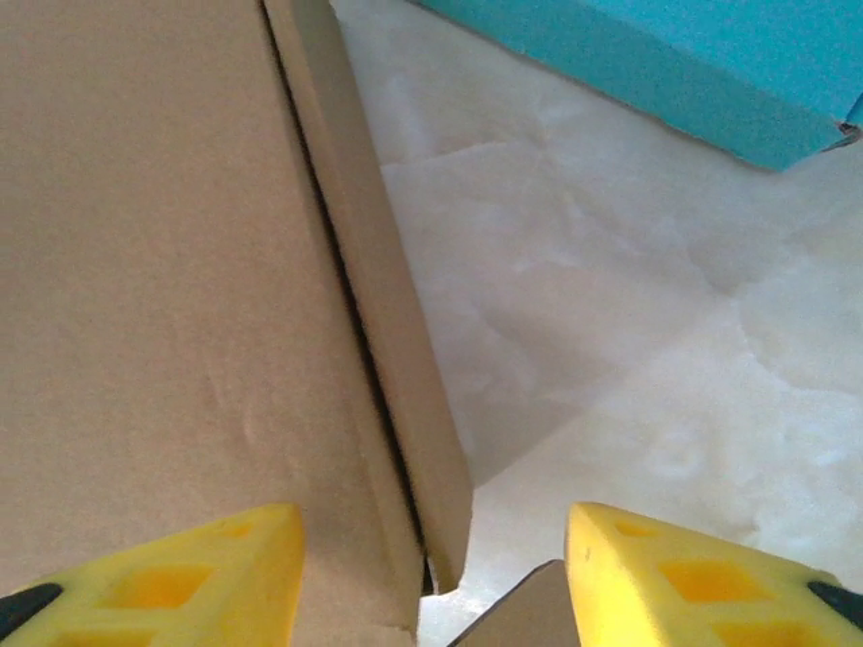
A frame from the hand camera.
<question>On which side of the teal box located at <759, 77> do the gripper's jaws appear in the photo, left or right?</question>
<answer>left</answer>
<question>Seen in this image, does the brown cardboard box located at <217, 351> lie right or left of the gripper?</question>
<answer>left</answer>
<question>To decrease the distance from the brown cardboard box located at <217, 351>, which vertical direction in the image should the gripper take?</question>
<answer>up</answer>
<question>in the picture, is the brown cardboard box located at <217, 351> down or up relative to the teal box located at <759, 77>?</question>
<answer>down</answer>
